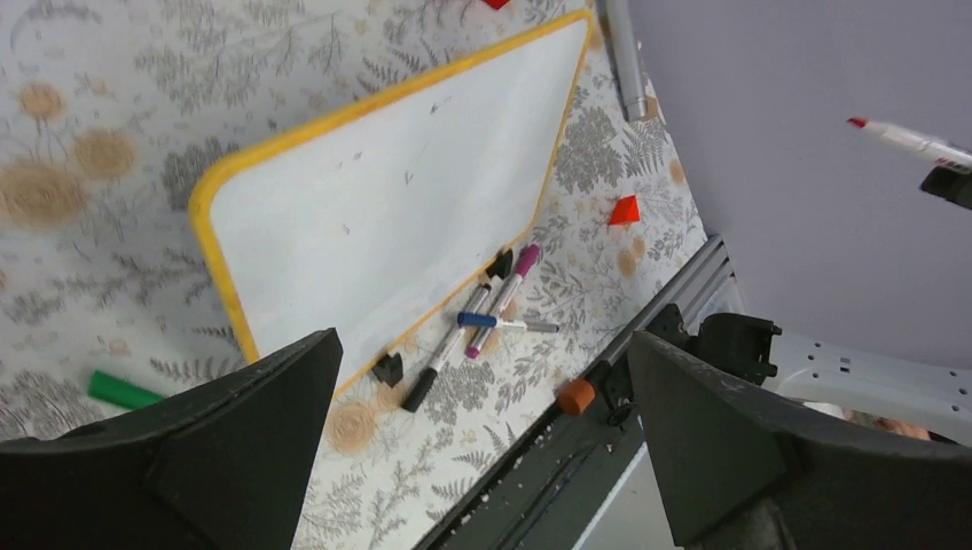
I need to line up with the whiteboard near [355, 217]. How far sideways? Left: 66 mm.
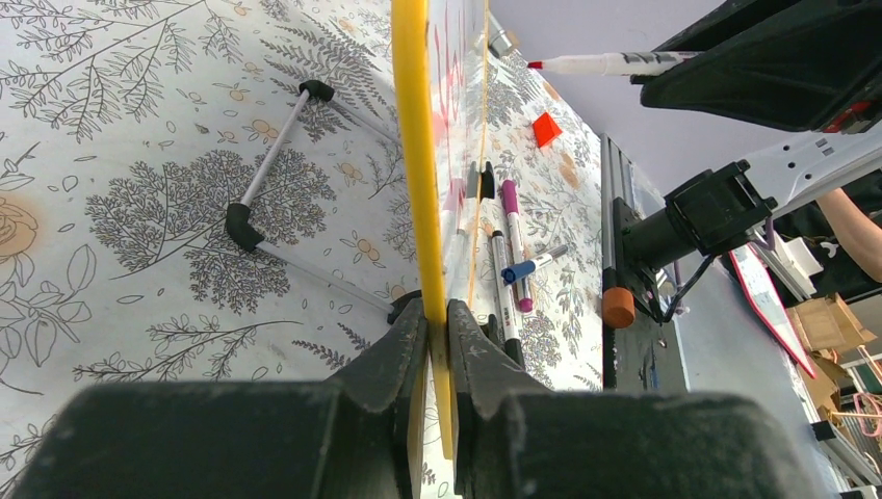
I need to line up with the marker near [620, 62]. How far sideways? Right: 83 mm.
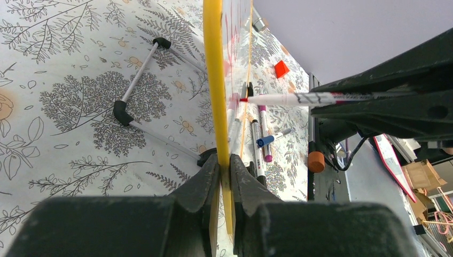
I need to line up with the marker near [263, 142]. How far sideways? Right: 55 mm.
